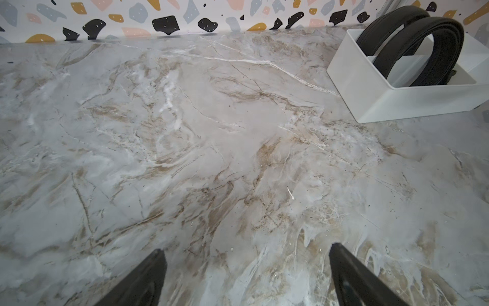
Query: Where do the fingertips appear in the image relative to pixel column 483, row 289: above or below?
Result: above
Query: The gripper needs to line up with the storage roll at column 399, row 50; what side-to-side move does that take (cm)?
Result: right 24.0 centimetres
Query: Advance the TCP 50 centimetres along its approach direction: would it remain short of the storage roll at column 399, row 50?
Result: no
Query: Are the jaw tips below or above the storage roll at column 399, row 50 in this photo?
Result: below
